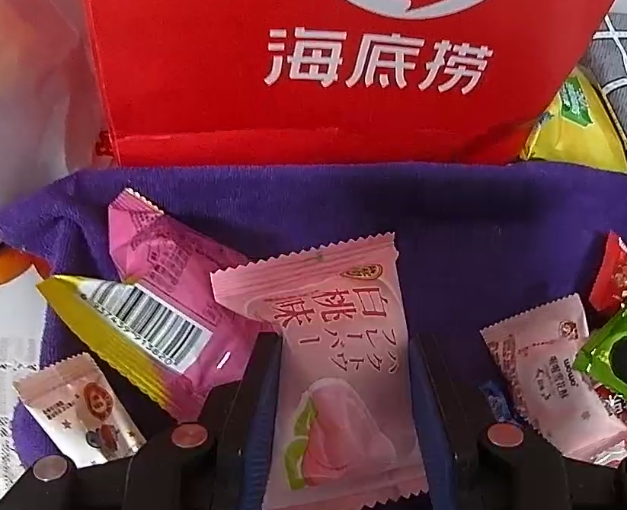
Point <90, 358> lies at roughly 16 cm from the camera.
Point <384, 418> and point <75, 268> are 13 cm apart.
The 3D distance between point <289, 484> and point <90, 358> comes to 10 cm.
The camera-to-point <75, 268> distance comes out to 17 cm.
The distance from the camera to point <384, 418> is 10 cm.
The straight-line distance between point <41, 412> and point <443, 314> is 18 cm.
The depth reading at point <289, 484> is 10 cm.
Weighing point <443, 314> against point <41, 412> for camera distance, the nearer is point <41, 412>.
